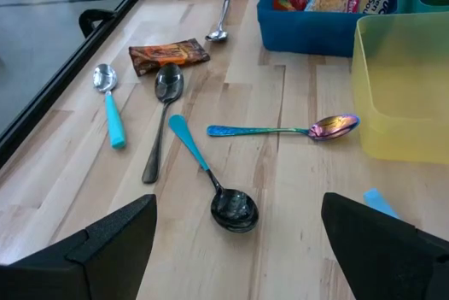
Query: tcp to the yellow bin @ (417, 95) along the approach axis, how far
(in inches) A rough figure will do.
Result: About 10 inches.
Query: tcp to the spoons @ (163, 120) along the approach axis, how far
(in inches) A rough figure will do.
Result: About 11 inches.
Query: To get the yellow bin @ (417, 95) straight ahead of the gripper, up or down in its camera view?
Result: In the picture, up.
Query: The spoons @ (163, 120) is to the right of the end effector, true? (yes/no)
Result: No.
Query: In order to align with the yellow bin @ (417, 95), should the arm translate left or right?
Result: Going by the photo, right.
